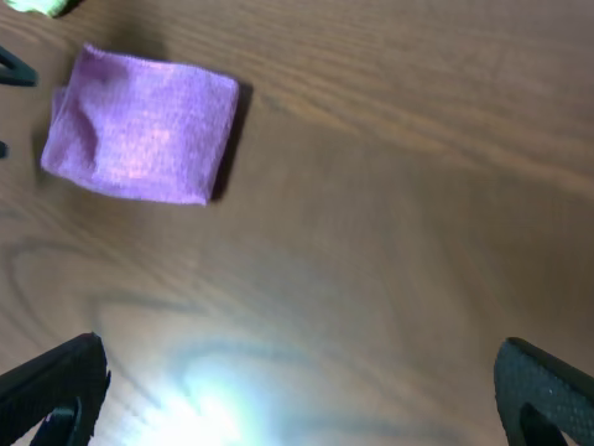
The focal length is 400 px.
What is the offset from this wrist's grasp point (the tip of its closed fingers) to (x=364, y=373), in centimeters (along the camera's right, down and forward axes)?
(4.6, 6.6, 17.4)

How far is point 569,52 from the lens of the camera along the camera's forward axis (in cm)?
30.8

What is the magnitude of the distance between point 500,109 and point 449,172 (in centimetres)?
6.5

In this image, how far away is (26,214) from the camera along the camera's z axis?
0.381 meters

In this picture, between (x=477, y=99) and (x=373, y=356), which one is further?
(x=477, y=99)

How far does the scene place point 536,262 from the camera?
0.267 m

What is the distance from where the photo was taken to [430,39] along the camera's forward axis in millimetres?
341

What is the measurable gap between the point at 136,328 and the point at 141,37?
304mm

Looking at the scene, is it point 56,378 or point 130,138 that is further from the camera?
point 130,138

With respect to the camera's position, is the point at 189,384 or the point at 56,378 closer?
the point at 56,378

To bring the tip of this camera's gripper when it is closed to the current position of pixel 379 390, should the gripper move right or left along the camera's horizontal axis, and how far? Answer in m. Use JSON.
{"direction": "right", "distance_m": 0.055}

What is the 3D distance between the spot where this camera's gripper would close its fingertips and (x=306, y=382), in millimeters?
195

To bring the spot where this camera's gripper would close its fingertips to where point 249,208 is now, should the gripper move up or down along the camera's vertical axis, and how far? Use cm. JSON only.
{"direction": "up", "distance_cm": 4.6}

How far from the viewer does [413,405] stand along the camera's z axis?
10.09 inches

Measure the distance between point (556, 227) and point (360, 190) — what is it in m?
0.136

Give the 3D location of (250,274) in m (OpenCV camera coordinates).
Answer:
(-0.036, 0.040, 0.310)

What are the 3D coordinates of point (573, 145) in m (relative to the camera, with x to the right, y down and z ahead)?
(0.198, -0.055, 0.285)

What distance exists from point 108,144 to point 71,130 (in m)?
0.036

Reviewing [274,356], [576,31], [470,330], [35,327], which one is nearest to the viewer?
[470,330]

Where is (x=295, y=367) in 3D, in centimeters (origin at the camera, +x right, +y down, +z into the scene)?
(-0.1, 10.1, 28.0)

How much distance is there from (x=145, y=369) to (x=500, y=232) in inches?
10.98

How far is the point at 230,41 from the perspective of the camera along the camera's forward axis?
0.393 metres

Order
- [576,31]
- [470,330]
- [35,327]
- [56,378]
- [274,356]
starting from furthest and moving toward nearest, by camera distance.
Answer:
1. [35,327]
2. [576,31]
3. [274,356]
4. [470,330]
5. [56,378]

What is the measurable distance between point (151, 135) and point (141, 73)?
0.204ft

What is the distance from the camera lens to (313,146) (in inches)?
13.12

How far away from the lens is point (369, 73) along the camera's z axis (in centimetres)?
34.4

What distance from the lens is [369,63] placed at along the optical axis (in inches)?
13.66
